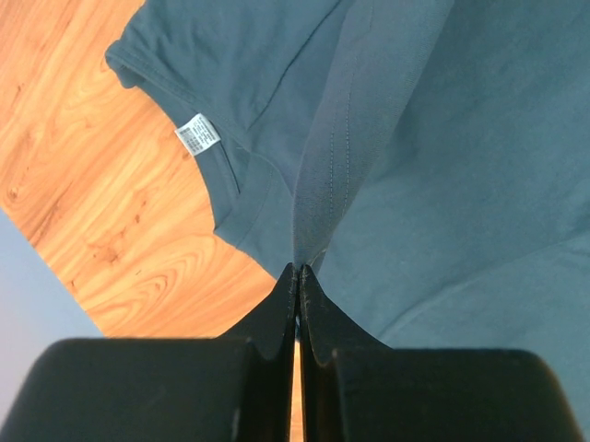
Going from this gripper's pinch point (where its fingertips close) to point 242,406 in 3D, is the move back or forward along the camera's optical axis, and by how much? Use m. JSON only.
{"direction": "back", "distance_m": 0.117}

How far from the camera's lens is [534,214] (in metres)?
0.236

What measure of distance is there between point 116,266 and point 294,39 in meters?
0.309

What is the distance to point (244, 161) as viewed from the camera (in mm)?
297

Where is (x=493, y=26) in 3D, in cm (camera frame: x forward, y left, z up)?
(20.9, -11.3, 11.6)

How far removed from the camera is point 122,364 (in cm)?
3.2

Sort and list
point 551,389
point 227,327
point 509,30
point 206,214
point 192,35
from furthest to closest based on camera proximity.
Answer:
point 227,327
point 206,214
point 192,35
point 509,30
point 551,389

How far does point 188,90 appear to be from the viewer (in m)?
0.291

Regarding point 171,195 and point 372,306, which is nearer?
point 372,306

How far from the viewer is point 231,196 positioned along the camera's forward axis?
12.33 inches

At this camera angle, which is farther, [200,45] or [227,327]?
[227,327]

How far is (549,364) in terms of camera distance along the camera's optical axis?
0.887 ft

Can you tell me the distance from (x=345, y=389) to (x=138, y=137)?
0.346m

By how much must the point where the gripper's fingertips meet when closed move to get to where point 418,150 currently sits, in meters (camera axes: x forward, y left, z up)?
(0.098, -0.082, 0.071)

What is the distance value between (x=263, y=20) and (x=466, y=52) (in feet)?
0.451

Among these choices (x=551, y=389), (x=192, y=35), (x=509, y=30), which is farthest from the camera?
(x=192, y=35)

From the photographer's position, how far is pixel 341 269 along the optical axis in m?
0.302

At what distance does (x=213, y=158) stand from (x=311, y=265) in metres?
0.194

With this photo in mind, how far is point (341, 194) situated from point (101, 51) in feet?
0.921

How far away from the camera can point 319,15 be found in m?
0.238

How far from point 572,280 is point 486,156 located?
0.105 metres

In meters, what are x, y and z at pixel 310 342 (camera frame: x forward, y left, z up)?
(0.073, -0.002, -0.024)

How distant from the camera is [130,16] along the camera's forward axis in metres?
0.287

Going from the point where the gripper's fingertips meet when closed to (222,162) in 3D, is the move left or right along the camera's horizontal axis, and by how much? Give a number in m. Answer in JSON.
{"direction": "left", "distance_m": 0.065}

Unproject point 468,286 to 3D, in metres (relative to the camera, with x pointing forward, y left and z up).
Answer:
(0.270, -0.127, -0.048)

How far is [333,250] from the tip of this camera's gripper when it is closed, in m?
0.153

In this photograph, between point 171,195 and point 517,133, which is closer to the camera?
point 517,133
